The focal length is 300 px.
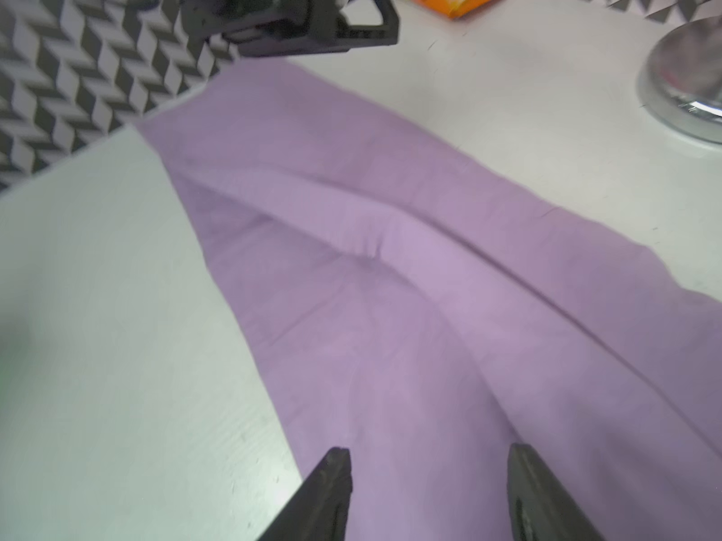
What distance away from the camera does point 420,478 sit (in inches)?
6.04

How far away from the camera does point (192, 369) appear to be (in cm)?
24.1

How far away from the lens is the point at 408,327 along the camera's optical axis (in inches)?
7.81

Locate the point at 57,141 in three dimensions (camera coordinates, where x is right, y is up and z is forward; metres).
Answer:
(-0.379, 0.152, 0.442)

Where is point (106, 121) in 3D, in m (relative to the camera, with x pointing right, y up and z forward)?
(-0.335, 0.186, 0.458)

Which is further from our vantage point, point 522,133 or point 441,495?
point 522,133

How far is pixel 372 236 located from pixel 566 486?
7.35 inches

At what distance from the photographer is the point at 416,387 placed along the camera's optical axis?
17.7 cm

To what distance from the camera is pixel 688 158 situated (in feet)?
0.679

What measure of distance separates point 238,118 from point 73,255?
20.7 centimetres

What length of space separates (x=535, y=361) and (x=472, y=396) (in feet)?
0.139

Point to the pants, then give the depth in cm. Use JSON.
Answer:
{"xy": [425, 304], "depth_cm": 20.4}

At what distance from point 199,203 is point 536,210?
0.311m

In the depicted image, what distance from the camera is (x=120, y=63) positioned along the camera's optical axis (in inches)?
17.38

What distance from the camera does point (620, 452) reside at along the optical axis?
135 mm

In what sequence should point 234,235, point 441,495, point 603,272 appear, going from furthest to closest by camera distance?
point 234,235, point 603,272, point 441,495

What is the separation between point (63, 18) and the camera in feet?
1.312

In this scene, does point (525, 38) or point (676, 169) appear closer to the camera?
point (676, 169)
